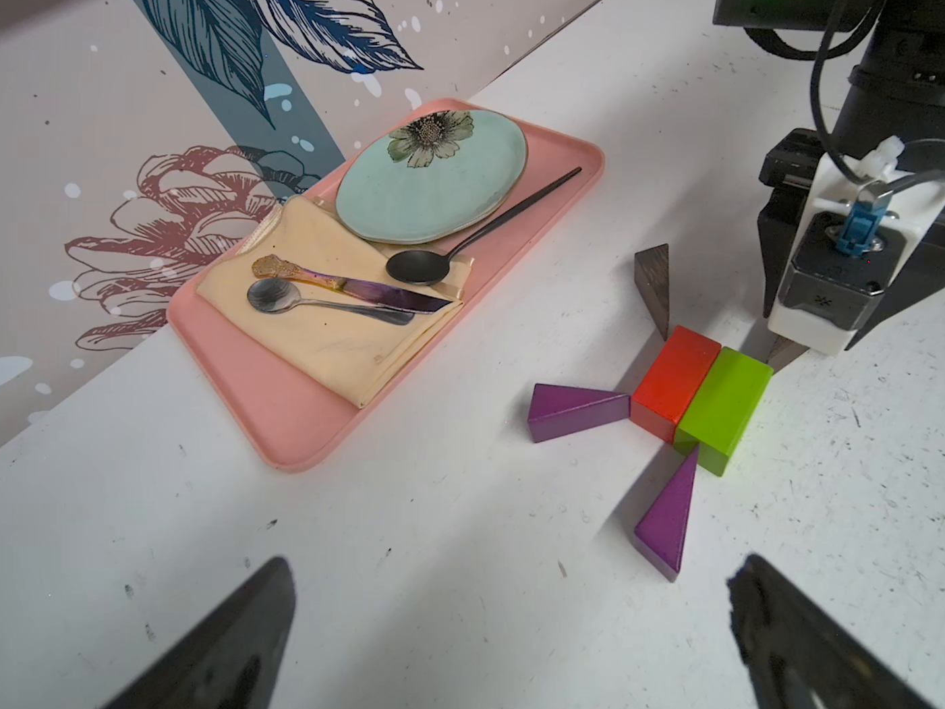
What is the maximum extent of the red block? Roughly is fine. Reply in plain English.
=> 0.06 m end to end.
What's the range from the camera to the red block? Roughly is fine. Reply in plain English.
=> The camera is 0.26 m from the red block.
